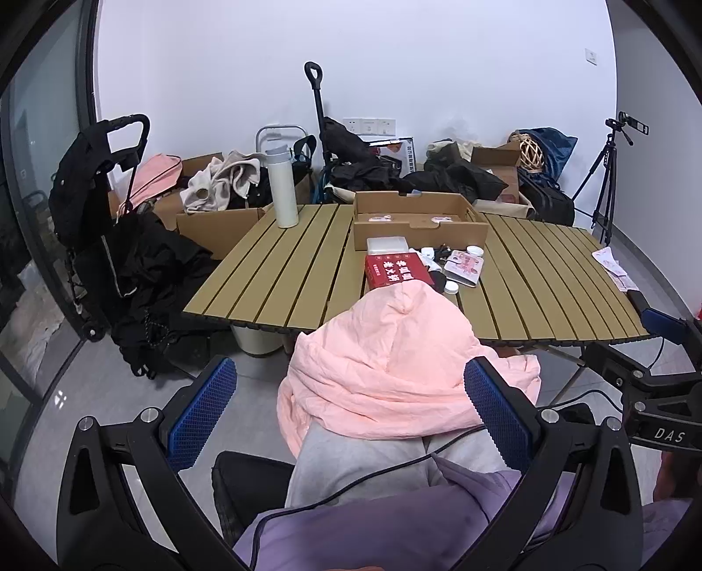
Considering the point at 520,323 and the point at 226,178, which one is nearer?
the point at 520,323

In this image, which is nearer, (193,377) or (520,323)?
(520,323)

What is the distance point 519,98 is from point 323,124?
94.7 cm

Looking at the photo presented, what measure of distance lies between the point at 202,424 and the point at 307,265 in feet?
1.608

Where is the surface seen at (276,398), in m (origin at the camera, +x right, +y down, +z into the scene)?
(-0.242, 0.400, 0.820)

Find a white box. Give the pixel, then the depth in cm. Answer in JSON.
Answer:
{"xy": [387, 245], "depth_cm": 53.7}

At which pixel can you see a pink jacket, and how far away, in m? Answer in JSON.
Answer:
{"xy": [394, 365], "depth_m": 0.286}

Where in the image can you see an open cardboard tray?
(417, 219)

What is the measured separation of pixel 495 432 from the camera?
0.074 metres

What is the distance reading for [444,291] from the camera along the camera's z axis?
1.544ft

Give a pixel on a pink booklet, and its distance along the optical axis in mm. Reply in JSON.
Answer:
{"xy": [463, 265], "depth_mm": 504}

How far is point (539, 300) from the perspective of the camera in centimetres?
43.3

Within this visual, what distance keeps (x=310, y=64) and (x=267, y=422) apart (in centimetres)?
126.1

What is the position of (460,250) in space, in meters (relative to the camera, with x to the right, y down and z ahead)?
(0.257, -0.066, 0.580)

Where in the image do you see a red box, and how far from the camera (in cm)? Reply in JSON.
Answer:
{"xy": [394, 270], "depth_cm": 47.5}

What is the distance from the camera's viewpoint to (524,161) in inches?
37.52

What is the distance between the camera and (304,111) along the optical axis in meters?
1.121

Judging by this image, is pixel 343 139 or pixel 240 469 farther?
pixel 343 139

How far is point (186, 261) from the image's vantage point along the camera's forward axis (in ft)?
2.502

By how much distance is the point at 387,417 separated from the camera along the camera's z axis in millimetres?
261

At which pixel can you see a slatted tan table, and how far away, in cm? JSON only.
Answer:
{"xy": [281, 282], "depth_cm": 51.8}

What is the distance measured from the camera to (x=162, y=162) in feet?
3.620

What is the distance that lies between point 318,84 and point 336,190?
0.466 meters
